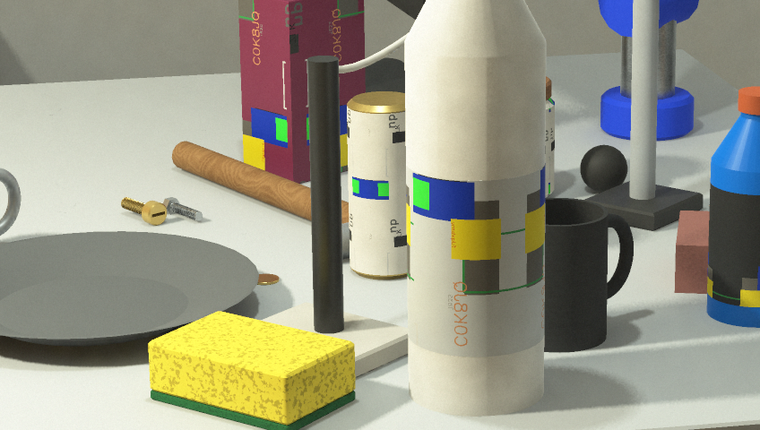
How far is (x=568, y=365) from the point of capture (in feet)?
5.019

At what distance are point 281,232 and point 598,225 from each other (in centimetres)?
36.6

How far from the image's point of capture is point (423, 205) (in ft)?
4.665

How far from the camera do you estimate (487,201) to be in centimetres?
140.5

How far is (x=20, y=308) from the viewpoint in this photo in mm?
1647

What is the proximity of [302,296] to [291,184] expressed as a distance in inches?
8.24

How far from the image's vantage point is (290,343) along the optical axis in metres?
1.463

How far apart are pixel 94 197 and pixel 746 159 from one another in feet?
2.006

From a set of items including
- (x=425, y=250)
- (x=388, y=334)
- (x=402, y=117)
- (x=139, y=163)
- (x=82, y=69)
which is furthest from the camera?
(x=82, y=69)

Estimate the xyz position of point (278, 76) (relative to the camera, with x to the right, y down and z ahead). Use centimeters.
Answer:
(-8.6, -11.7, 194.0)

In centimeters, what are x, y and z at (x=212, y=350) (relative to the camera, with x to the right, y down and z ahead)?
(-10.6, 8.6, 145.3)

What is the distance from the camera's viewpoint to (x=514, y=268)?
1.424 metres

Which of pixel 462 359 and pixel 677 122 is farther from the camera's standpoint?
pixel 677 122

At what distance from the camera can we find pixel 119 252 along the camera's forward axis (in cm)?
173.9

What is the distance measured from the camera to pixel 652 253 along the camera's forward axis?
176.0 cm

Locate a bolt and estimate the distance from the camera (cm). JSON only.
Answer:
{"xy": [181, 209], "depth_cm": 186.5}

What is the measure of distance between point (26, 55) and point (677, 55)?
2.299 meters

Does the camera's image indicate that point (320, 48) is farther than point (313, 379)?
Yes

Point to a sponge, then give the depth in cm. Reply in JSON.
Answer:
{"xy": [252, 371], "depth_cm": 142.4}
